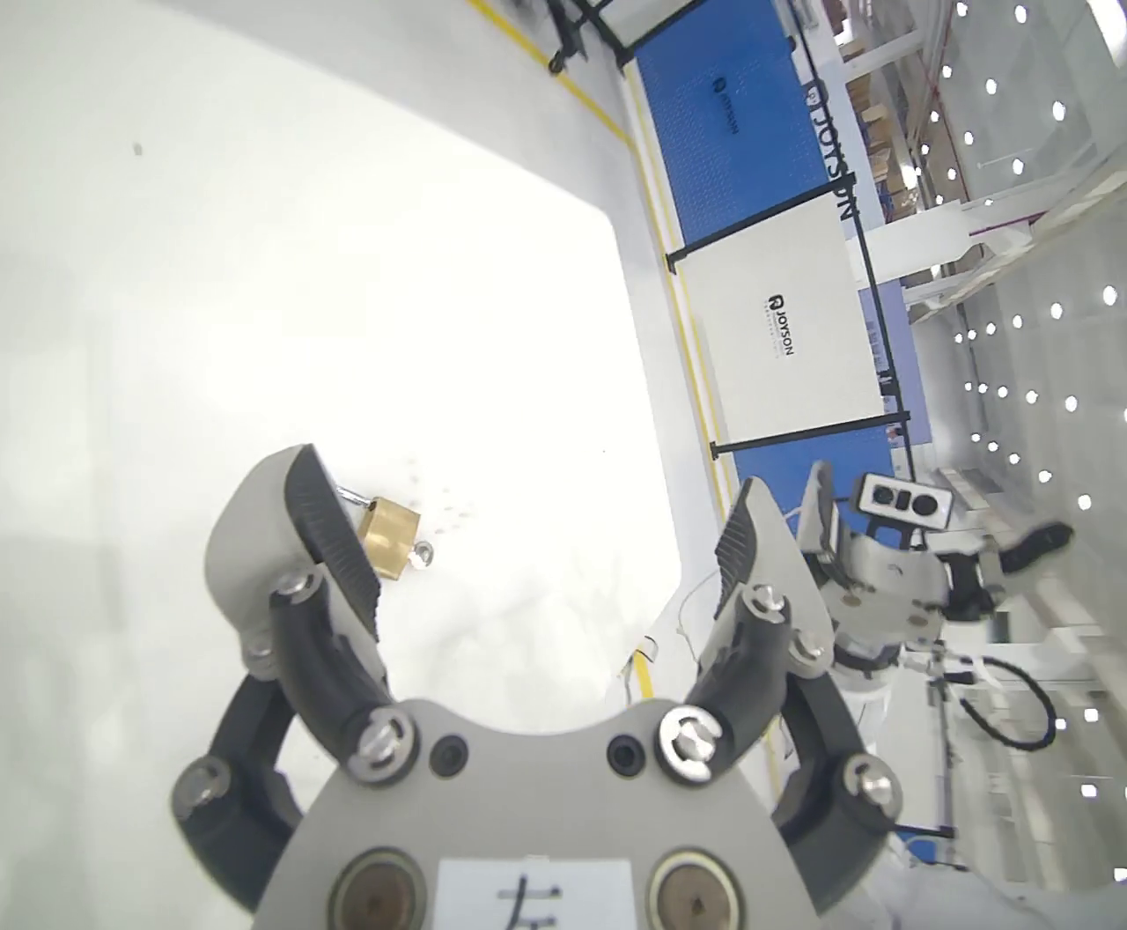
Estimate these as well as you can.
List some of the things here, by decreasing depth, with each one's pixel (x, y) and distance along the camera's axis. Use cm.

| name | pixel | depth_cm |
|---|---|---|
| blue partition panel | [785, 468] | 268.4 |
| white partition panel | [777, 309] | 251.2 |
| blue partition panel | [738, 139] | 246.5 |
| white partition panel | [630, 19] | 245.1 |
| brass padlock | [386, 529] | 25.6 |

